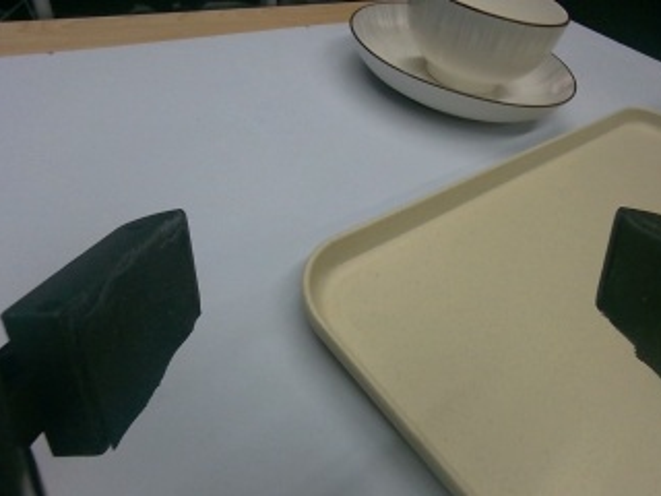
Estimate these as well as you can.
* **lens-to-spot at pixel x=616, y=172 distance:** 30.1 centimetres
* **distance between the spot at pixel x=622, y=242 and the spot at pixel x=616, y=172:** 27.1 centimetres
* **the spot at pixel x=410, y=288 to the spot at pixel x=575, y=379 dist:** 7.7 centimetres
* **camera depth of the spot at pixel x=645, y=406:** 17.0 centimetres
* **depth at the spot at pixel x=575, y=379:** 17.5 centimetres
